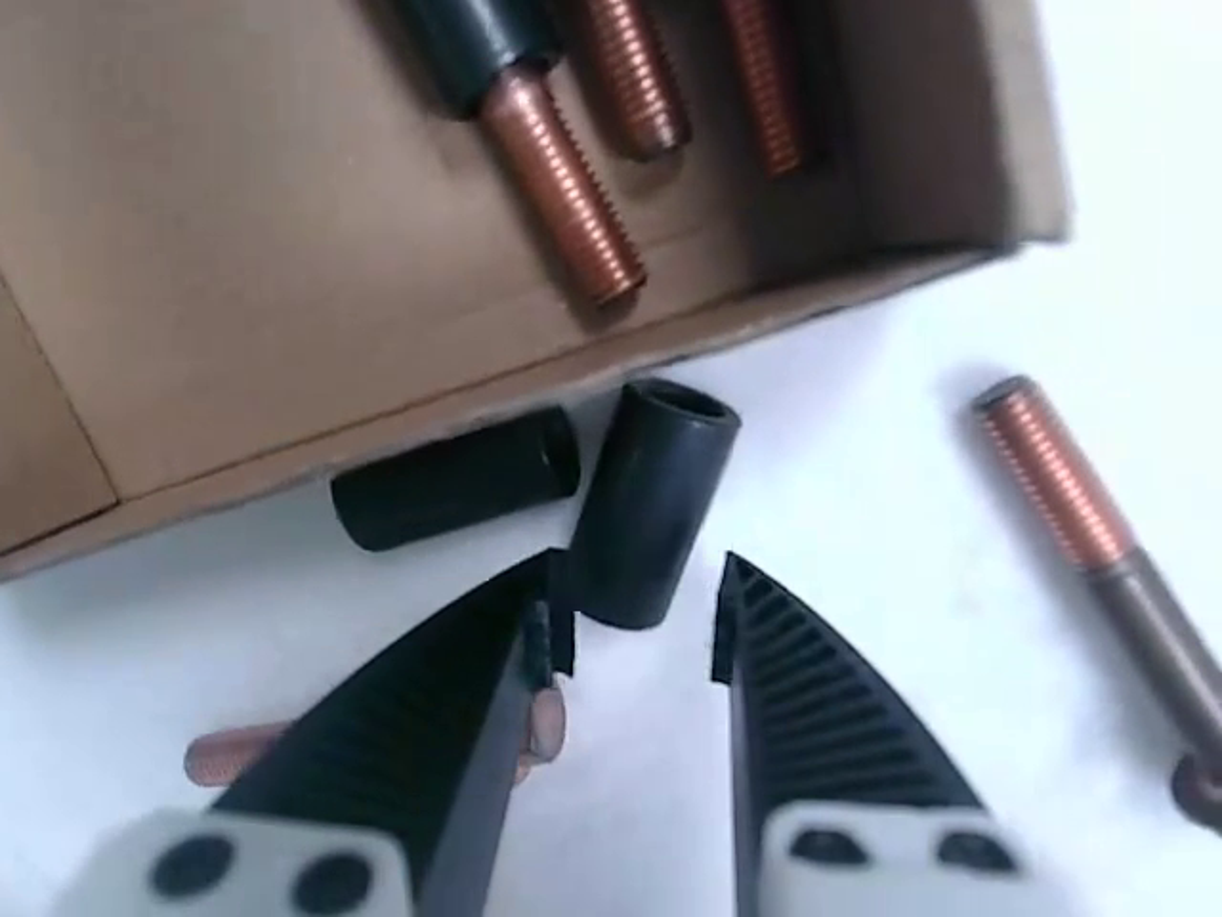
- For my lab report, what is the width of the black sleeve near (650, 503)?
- about 0.017 m
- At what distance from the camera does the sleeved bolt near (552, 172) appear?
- about 0.118 m
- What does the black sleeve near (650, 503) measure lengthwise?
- about 0.039 m
